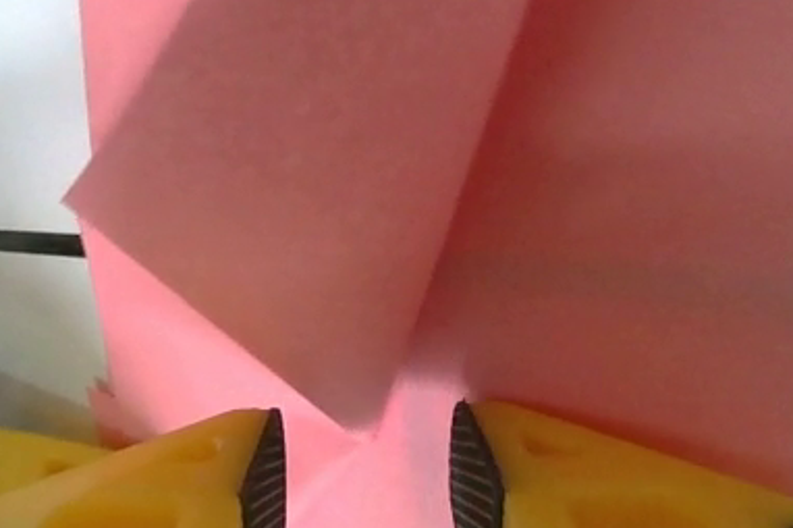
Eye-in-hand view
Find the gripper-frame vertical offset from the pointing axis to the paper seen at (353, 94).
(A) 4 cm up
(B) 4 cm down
A
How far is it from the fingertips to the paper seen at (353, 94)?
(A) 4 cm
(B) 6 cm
A
